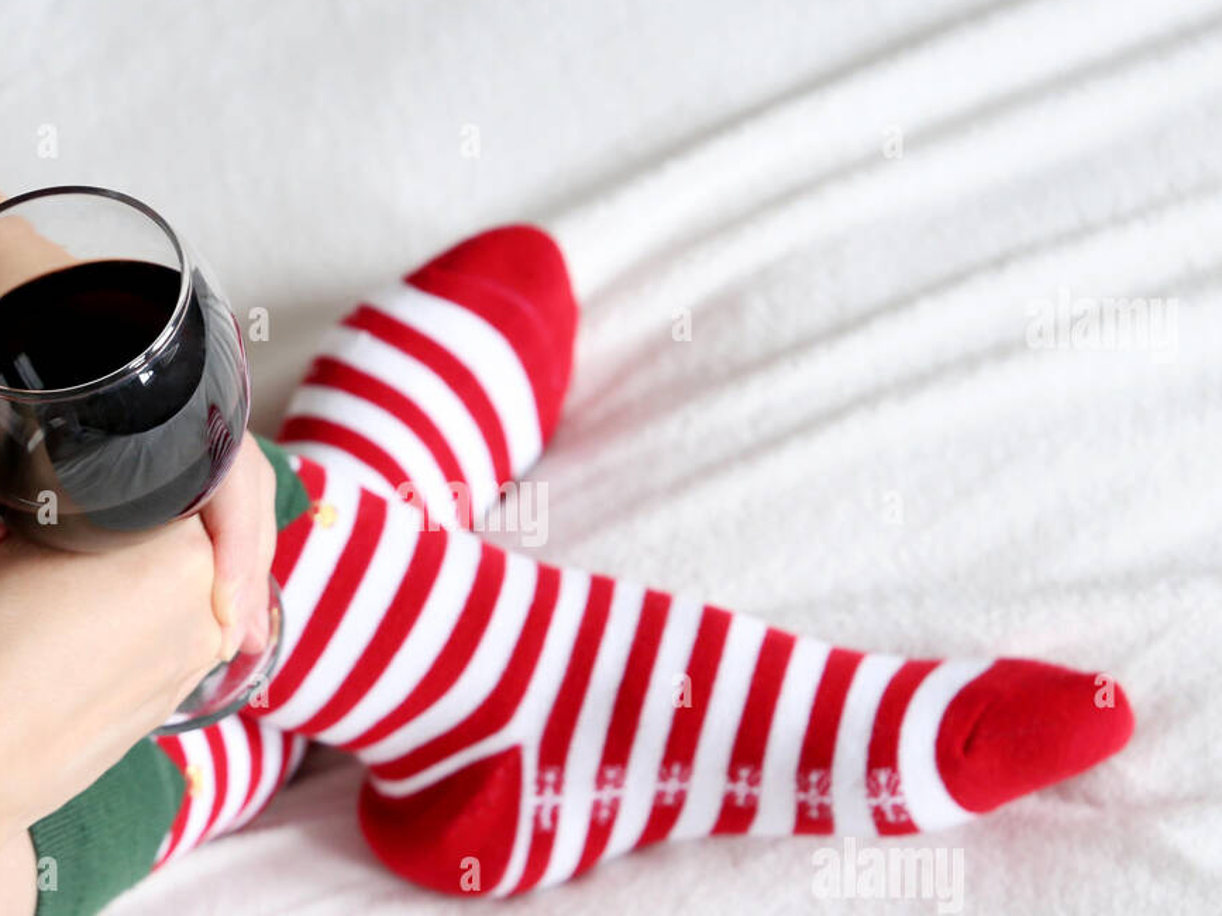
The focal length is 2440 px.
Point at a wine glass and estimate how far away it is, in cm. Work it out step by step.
Location: (88, 386)
Endpoints: (7, 202), (234, 708)
Span in pixels = sqrt((234 - 7)^2 + (708 - 202)^2) = 555 px
True span ≈ 13.2 cm
Distance = focal length * true span / span in pixels = 2440 * 13.2 / 555 = 58.0 cm
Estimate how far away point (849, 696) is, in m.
0.786
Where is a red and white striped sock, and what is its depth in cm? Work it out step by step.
Location: (629, 708)
Endpoints: (284, 664), (1112, 753)
Span in pixels = sqrt((1112 - 284)^2 + (753 - 664)^2) = 833 px
True span ≈ 26.9 cm
Distance = focal length * true span / span in pixels = 2440 * 26.9 / 833 = 78.8 cm
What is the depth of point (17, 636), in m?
0.610
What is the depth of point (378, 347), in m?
0.853
